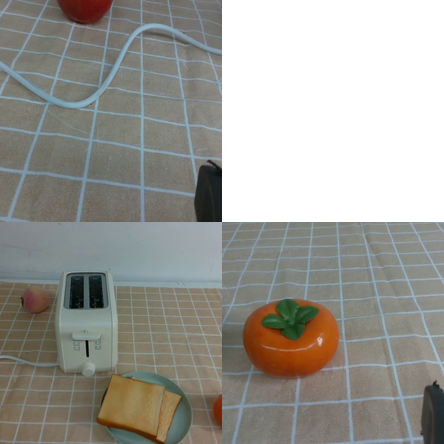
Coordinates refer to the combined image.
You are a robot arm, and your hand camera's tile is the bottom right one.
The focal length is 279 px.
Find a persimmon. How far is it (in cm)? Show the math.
Location: (290, 340)
Opposite edges: (242, 337), (338, 337)
Span in pixels = 338 − 242 = 96 px
Physical span ≈ 8.7 cm
Depth = focal length × physical span / span in pixels = 279 × 8.7 / 96 = 25.3 cm
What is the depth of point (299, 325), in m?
0.252
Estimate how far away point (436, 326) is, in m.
0.326
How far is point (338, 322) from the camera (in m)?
0.337
